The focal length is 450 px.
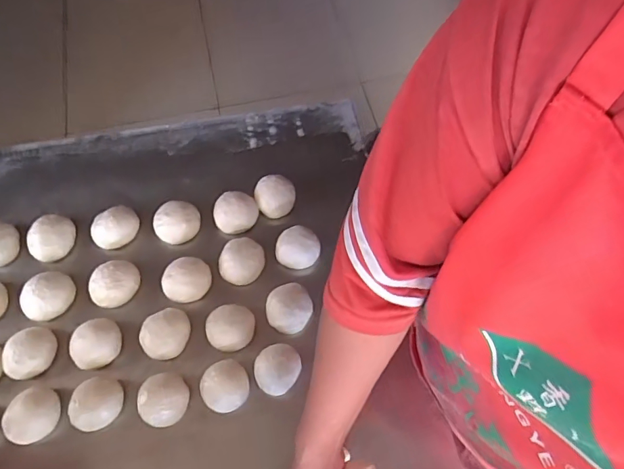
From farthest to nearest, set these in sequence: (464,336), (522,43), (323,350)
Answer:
1. (323,350)
2. (464,336)
3. (522,43)

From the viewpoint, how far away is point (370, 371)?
0.460 metres

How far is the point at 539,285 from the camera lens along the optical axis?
25.1cm

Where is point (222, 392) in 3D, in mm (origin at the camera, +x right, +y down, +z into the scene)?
(-121, 212, 610)

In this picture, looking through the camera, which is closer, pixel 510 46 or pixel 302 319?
pixel 510 46

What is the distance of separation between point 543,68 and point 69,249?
731 millimetres

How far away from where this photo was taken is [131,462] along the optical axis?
594 mm

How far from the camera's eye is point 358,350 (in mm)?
459

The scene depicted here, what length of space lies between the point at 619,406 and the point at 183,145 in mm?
769

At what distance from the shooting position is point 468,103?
251mm

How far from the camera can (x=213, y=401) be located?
2.022ft

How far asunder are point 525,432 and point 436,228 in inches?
6.38

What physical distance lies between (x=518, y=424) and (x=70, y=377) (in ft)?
2.030

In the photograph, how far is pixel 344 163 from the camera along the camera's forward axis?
0.823 meters

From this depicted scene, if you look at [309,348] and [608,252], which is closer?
[608,252]

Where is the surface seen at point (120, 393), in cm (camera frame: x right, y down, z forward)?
(-26.3, 21.9, 62.4)

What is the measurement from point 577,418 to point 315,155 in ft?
2.073

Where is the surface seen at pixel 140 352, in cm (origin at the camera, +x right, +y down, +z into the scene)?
(-25.7, 17.6, 67.9)

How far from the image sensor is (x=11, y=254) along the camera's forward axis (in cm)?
72.9

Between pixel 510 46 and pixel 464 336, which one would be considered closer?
pixel 510 46

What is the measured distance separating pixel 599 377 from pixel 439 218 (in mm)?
130

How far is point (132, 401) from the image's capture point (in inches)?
25.62

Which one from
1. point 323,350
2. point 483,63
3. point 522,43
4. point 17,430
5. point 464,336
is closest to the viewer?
point 522,43
